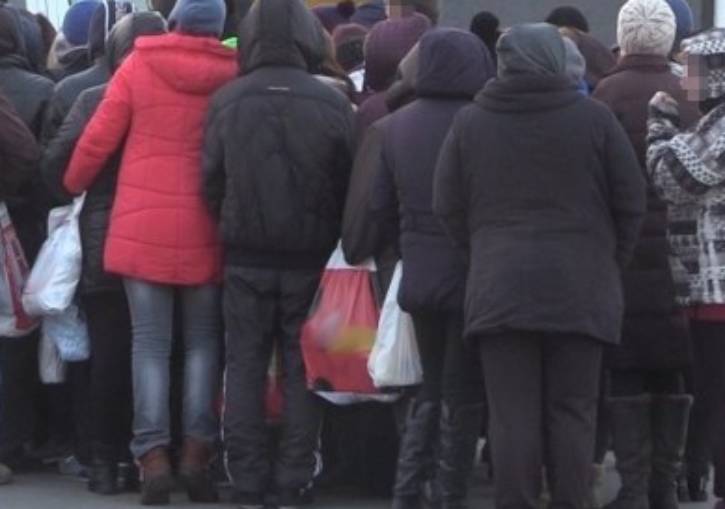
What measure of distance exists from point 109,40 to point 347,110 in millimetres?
1148

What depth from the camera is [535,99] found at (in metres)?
8.70

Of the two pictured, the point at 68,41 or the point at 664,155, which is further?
the point at 68,41

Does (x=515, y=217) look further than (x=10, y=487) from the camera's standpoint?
No

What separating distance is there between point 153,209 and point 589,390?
1.98 meters

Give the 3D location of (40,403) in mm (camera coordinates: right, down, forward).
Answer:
(-1371, 634, 10956)

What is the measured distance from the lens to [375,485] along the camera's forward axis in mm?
10153

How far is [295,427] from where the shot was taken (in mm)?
9783

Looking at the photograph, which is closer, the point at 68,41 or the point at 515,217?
the point at 515,217

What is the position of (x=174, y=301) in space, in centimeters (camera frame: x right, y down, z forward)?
(-73, 18, 997)

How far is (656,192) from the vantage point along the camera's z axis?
9.07 meters

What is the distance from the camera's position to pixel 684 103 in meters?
9.09

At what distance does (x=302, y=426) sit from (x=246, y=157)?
1052 mm

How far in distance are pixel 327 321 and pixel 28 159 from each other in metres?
1.51

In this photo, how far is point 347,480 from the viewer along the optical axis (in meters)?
10.3

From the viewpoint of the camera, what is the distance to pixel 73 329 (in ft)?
33.6

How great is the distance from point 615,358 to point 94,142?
2.17 m

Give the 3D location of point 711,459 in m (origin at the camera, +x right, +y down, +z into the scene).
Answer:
(1.25, 0.74, 9.27)

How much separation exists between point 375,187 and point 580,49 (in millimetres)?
1930

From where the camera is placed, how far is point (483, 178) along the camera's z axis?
8708mm

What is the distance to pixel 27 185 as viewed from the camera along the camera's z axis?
10.6m
